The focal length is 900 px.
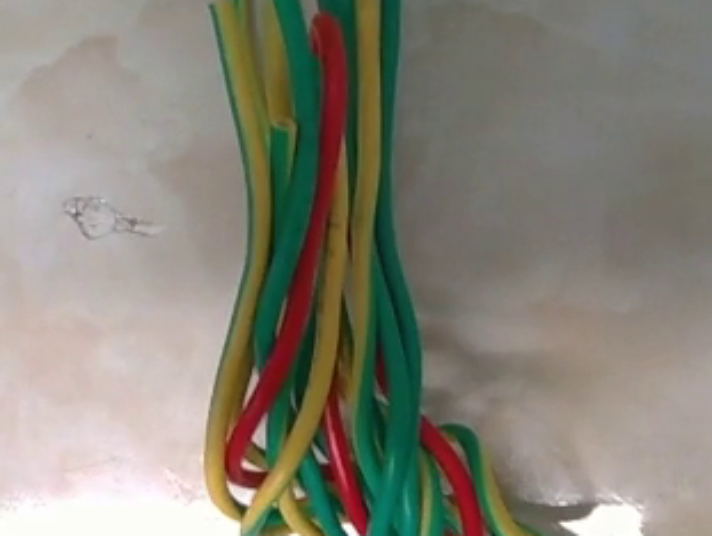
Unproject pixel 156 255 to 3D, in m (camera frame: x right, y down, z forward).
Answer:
(-0.034, -0.002, 0.154)

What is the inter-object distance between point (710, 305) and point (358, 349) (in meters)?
0.057

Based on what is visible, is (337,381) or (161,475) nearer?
(337,381)

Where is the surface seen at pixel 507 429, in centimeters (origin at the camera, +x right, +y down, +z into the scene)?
(2.5, 2.7, 15.1)

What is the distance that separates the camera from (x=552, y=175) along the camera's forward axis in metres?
0.143

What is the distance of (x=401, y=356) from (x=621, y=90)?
0.053 meters

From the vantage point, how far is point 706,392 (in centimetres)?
14.6

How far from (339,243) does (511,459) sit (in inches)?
2.02

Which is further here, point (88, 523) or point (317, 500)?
point (88, 523)

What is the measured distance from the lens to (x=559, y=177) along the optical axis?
143 mm

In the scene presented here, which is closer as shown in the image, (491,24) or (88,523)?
(491,24)

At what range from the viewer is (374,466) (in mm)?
133

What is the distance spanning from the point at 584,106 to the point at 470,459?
57 mm

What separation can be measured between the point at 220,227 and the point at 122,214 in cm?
1.8

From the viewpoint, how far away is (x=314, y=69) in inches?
4.91

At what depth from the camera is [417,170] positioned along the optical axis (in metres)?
0.145

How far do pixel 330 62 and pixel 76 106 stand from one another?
52 mm

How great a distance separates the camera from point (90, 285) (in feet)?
0.512

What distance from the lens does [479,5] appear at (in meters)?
0.140

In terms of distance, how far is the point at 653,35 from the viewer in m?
0.137

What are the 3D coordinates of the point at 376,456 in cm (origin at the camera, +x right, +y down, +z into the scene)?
(0.3, 2.8, 13.3)
